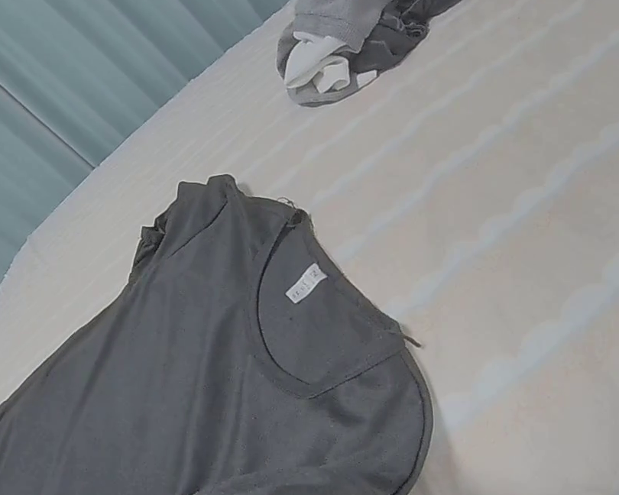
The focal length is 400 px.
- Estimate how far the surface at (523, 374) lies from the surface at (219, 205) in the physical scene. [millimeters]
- roughly 359 millimeters
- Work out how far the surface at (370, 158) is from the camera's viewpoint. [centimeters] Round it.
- roughly 37 centimeters
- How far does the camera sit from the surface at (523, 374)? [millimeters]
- roughly 178 millimeters
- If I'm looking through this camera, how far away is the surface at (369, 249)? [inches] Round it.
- roughly 12 inches
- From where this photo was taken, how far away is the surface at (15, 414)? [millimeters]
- roughly 419 millimeters
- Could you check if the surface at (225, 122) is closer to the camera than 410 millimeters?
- no
